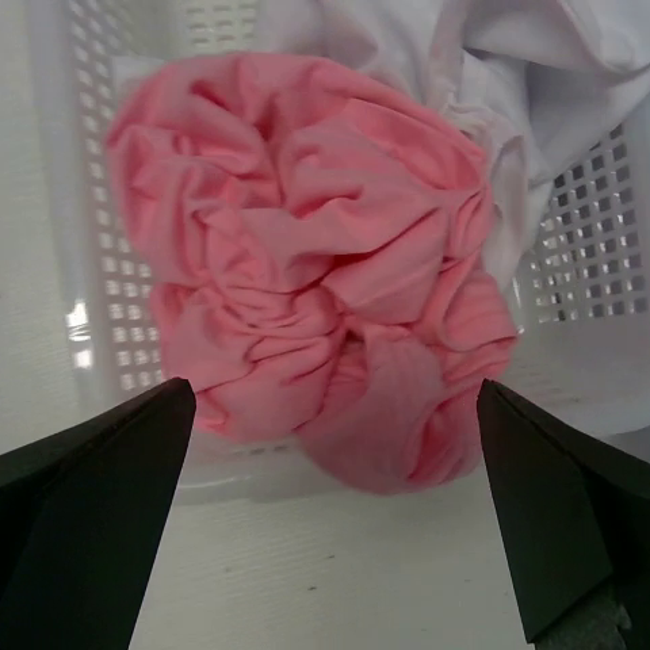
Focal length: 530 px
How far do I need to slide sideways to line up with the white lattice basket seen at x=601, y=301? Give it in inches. right: 5.2 in
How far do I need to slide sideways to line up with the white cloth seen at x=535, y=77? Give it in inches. right: 4.1 in
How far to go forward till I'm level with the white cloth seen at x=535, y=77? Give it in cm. 21.6 cm
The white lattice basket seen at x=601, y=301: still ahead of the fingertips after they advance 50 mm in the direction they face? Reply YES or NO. YES
